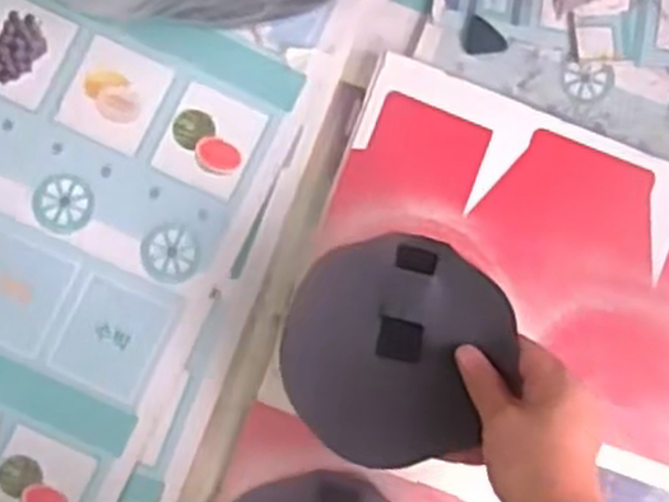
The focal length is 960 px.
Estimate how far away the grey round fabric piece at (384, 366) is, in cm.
59.6
